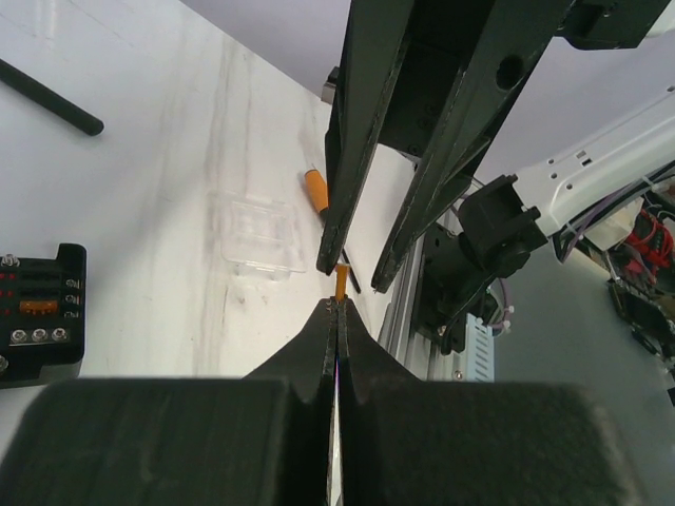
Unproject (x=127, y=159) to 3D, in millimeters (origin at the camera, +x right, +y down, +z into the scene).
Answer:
(-201, -91, 391)

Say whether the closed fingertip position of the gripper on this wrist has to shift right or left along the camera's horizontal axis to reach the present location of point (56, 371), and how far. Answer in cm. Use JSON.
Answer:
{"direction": "left", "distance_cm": 16.2}

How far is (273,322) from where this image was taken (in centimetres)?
36.9

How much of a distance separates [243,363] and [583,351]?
1.746ft

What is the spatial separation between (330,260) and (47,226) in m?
0.280

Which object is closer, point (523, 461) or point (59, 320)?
point (523, 461)

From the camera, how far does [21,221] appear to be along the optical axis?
1.010ft

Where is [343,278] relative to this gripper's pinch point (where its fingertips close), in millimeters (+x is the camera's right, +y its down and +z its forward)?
(8, -9, 1)

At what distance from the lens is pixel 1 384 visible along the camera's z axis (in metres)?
0.238

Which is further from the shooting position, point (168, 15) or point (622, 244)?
point (622, 244)

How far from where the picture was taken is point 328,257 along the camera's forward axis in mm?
145

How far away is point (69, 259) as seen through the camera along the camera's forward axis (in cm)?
28.2

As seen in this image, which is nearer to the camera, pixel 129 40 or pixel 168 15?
pixel 129 40

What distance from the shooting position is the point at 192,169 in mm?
427

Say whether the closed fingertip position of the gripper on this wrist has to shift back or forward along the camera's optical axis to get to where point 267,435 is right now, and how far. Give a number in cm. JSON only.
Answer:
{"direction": "back", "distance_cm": 11.4}

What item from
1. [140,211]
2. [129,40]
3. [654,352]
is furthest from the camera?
[654,352]

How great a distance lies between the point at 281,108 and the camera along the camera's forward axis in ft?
1.901

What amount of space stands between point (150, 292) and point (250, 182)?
180mm

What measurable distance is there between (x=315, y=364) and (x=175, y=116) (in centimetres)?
45.2

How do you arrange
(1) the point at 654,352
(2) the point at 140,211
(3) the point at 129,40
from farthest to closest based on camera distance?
(1) the point at 654,352, (3) the point at 129,40, (2) the point at 140,211

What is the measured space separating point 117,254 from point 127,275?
0.021 meters

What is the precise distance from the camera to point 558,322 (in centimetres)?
62.7

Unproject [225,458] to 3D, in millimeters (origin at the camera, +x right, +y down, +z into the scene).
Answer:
(-8, 15, 30)

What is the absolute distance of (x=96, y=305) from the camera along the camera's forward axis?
30.0cm

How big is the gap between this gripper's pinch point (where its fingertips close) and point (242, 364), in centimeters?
20.7

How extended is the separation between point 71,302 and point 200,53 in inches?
16.66

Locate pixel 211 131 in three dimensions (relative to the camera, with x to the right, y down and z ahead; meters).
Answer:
(-0.146, -0.143, 0.477)
